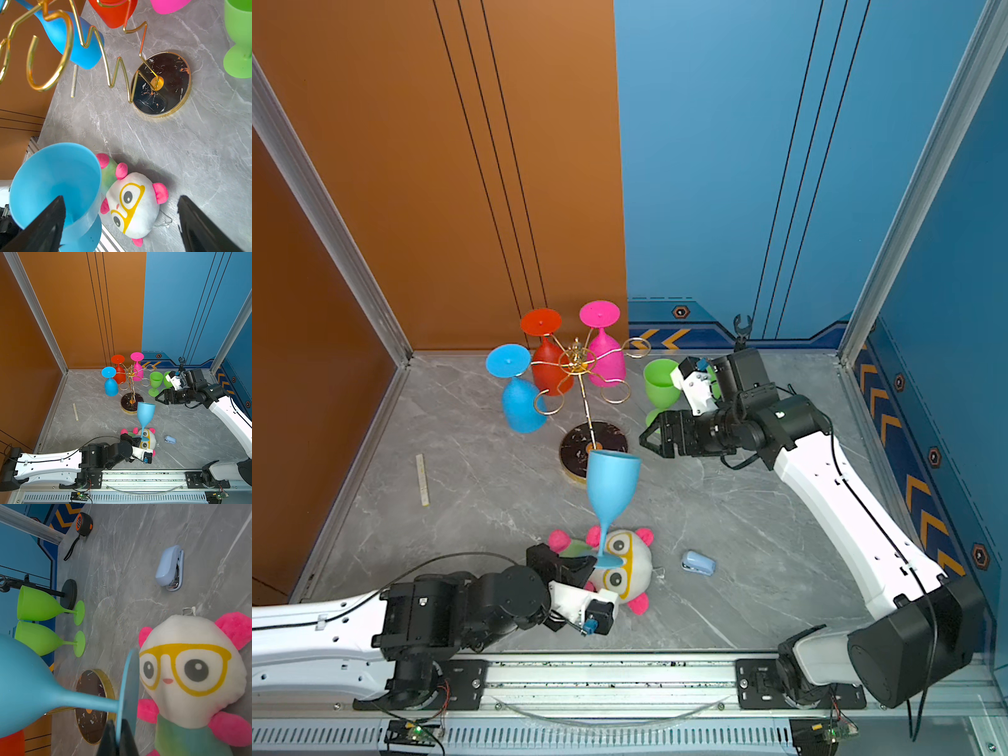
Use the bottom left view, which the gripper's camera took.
1. Would you say the spot at (183, 536) is behind the tape measure at (83, 525), depth-wise, from the camera's view? Reply YES or NO.
NO.
2. How far do you reckon the spot at (183, 536) is from the tape measure at (83, 525) in inches? Round it. Reply in plain English.
Straight line: 14 inches.
3. Need to know if the spot at (78, 564) is further from the camera than the spot at (189, 582). Reply YES or NO.
YES.
4. Order the spot at (149, 661) and the spot at (113, 619) by distance to the camera: which is closest? Reply in plain English.
The closer one is the spot at (149, 661).
5. I'd like the distance from the camera to the spot at (34, 699). Give it in inches. Round it. Reply in plain English.
4 inches or so.
